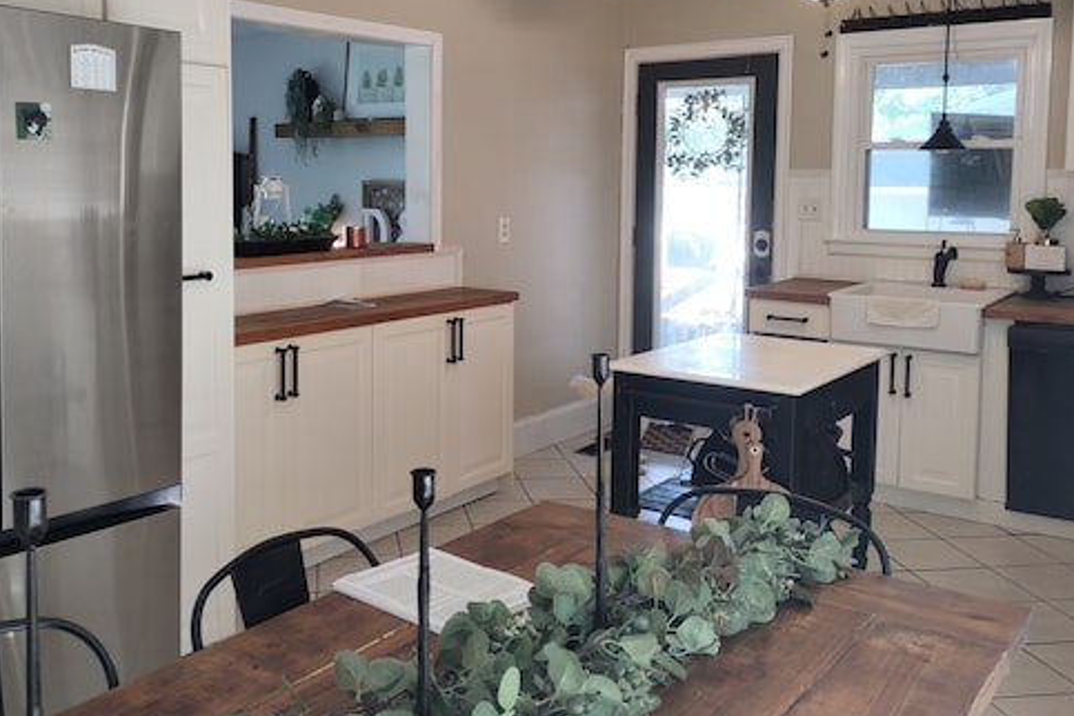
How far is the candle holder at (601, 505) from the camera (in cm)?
146.7
